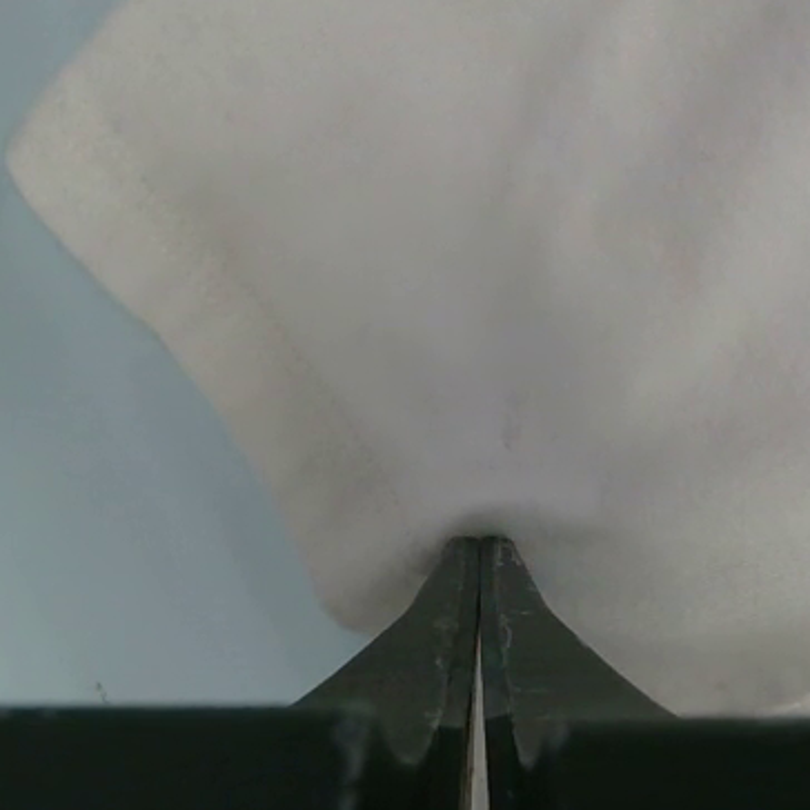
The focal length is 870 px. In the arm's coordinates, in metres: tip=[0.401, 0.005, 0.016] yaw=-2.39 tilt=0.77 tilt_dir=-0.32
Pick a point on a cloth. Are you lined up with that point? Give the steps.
Cloth: at (731, 261)
Going straight down, the gripper lands at: (482, 558)
Gap right in the image ≈ 0.040 m
Gap up in the image ≈ 0.050 m
Image right, in the arm's axes = (cos(yaw), sin(yaw)) = (cos(-2.39), sin(-2.39)) = (-0.731, -0.683)
Image up, in the arm's axes = (-sin(yaw), cos(yaw)) = (0.683, -0.731)
Move = gap right × image right + gap up × image up = 0.040 × (-0.731, -0.683) + 0.050 × (0.683, -0.731) = (0.005, -0.064) m
Target = tip + move = (0.401, 0.005) + (0.005, -0.064) = (0.406, -0.059) m
Distance to move = √(0.005² + (-0.064)²) = 0.064 m
Lined up (within 0.02 m)? 0.064 ≥ 0.02, so no
